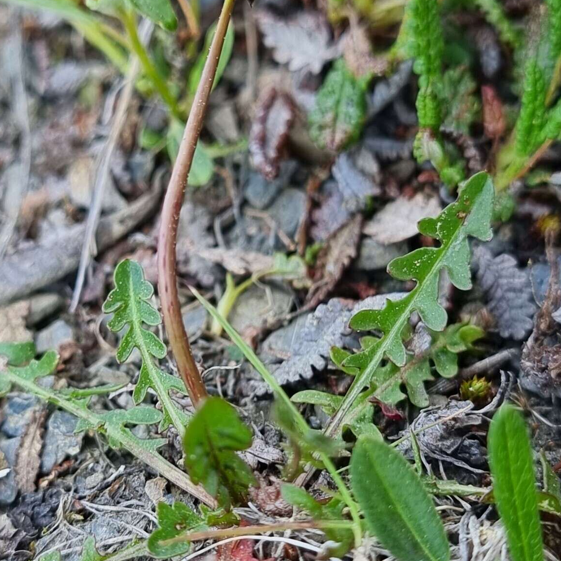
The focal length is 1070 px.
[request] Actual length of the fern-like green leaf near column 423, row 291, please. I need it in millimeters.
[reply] 35 mm or so.
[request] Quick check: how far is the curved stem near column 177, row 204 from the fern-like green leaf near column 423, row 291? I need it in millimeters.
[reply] The distance is about 30 mm.
